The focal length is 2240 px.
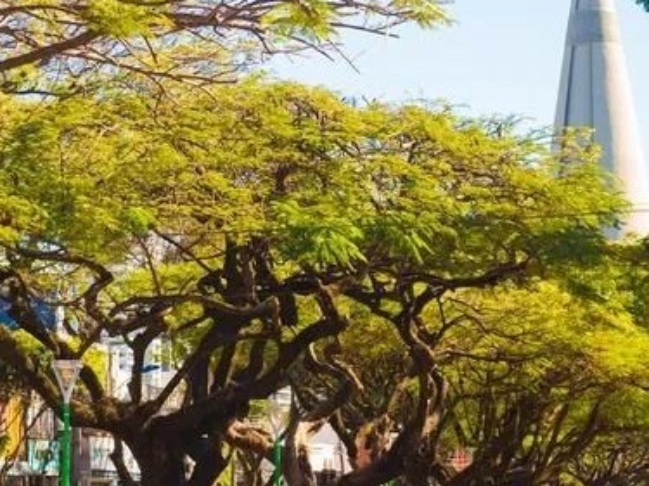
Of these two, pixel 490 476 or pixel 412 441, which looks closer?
pixel 412 441

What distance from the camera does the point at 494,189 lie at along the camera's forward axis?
36198 mm

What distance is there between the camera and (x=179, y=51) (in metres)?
26.1

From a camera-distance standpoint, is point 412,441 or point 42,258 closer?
point 42,258

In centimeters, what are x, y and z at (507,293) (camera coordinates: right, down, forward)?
(402, 110, 4978)

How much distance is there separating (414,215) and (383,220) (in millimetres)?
797

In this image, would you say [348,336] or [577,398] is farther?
[577,398]

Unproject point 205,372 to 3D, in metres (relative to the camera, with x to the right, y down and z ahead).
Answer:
(-2.08, 2.27, 39.15)

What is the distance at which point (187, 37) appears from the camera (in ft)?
83.5

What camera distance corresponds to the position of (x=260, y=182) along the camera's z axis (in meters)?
33.9

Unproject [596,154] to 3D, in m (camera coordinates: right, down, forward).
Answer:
(4.84, -1.58, 40.59)

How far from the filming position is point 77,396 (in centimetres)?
3854

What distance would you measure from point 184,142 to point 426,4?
1222cm

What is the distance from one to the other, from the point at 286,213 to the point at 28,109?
4.79 m

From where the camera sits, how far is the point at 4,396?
236 feet

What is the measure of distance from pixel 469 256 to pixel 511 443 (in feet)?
110

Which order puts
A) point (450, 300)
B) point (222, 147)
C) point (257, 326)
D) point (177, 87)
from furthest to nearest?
1. point (450, 300)
2. point (257, 326)
3. point (222, 147)
4. point (177, 87)

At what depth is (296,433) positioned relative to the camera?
2007 inches

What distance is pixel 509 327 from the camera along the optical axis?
52033 mm

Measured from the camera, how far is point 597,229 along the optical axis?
3836cm

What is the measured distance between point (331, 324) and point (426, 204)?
4051 mm

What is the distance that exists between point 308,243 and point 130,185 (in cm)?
285

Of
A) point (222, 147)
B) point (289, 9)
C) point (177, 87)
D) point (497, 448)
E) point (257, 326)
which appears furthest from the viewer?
point (497, 448)
